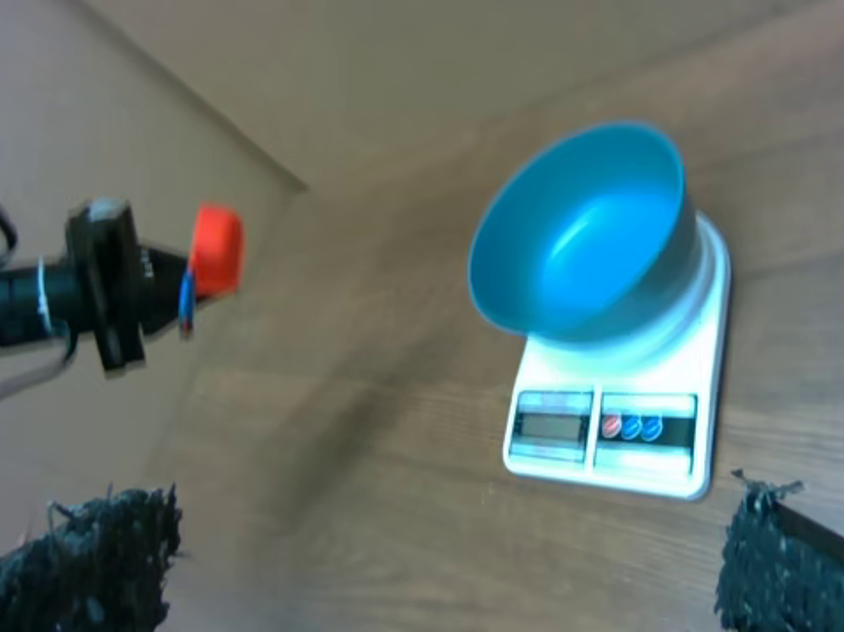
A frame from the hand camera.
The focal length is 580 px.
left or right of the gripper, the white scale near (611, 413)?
Right.
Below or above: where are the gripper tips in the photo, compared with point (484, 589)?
Above.
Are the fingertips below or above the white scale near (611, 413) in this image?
Below.
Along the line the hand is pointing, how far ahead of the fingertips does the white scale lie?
253 mm.
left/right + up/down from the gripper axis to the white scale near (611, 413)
104 mm right / 153 mm down.
